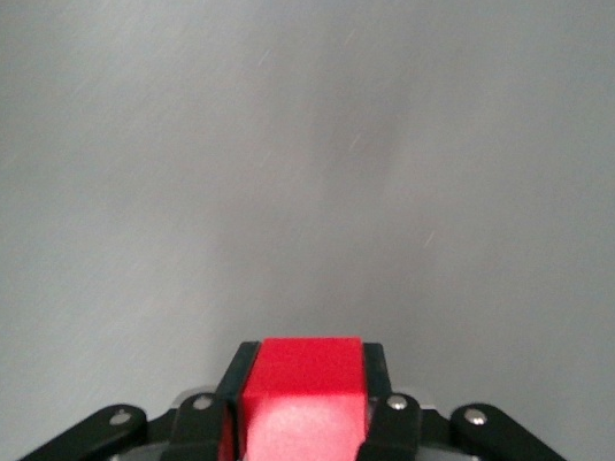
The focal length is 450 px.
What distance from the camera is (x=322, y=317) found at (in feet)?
0.933

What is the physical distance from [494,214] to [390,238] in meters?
0.074

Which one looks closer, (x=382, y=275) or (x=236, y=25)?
(x=236, y=25)

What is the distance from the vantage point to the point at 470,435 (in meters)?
0.102

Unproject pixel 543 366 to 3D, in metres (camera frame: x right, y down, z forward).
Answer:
(0.173, 0.100, 0.319)

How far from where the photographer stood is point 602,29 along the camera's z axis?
0.272 m

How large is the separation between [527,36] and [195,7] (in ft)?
0.652

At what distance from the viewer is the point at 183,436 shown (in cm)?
10.3

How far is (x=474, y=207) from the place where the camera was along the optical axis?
11.19 inches

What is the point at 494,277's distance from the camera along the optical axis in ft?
0.975

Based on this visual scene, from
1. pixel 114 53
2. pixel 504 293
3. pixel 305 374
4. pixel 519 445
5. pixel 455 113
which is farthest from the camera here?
pixel 504 293

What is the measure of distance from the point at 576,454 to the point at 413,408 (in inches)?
12.64

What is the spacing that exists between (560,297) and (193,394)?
0.281 meters

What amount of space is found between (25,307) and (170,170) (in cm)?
11.1

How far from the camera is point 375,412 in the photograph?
0.373 ft

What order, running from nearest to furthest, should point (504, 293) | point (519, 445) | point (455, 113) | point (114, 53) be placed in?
point (519, 445)
point (114, 53)
point (455, 113)
point (504, 293)

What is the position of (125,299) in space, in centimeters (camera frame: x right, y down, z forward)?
(-10.5, 4.0, 26.4)

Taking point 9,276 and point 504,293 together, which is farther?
point 504,293

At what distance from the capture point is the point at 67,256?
10.00 inches

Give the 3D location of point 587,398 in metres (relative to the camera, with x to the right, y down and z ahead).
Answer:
(0.215, 0.129, 0.331)

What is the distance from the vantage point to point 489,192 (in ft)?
0.930

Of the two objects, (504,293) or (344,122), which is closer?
(344,122)
